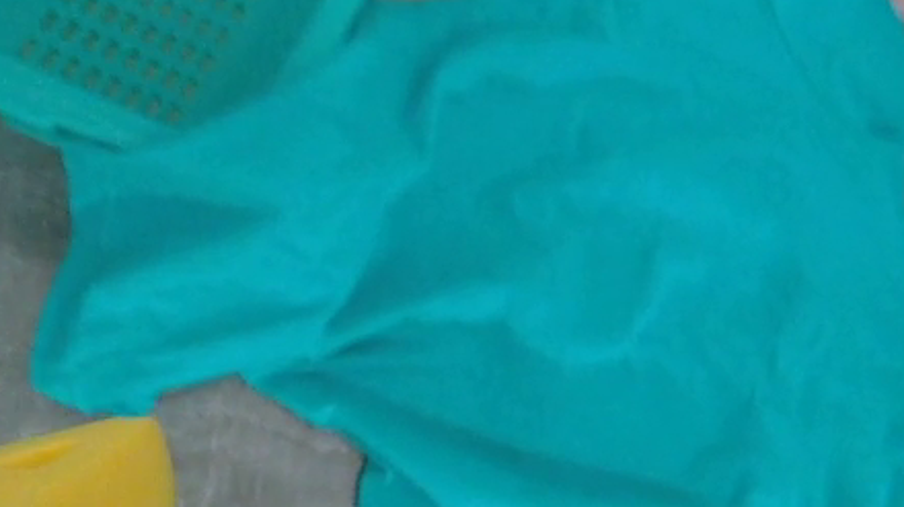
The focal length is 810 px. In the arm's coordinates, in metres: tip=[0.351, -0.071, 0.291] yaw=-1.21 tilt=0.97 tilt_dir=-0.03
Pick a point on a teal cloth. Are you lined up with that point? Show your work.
Teal cloth: pixel (572, 245)
Where the gripper would land if lowered straight down: (236, 477)
Offset right in the image ~ 0.145 m
Offset up in the image ~ 0.112 m
Image right, in the arm's axes = (cos(yaw), sin(yaw)) = (cos(-1.21), sin(-1.21)) = (0.353, -0.936)
Image up, in the arm's axes = (-sin(yaw), cos(yaw)) = (0.936, 0.353)
Move = offset right * image right + offset up * image up = 0.145 * (0.353, -0.936) + 0.112 * (0.936, 0.353) = (0.156, -0.096) m
Goal = tip + move = (0.351, -0.071) + (0.156, -0.096) = (0.507, -0.167) m
Length of the move = sqrt(0.156**2 + (-0.096)**2) = 0.183 m
Lined up (within 0.02 m)? 0.183 >= 0.02, so no
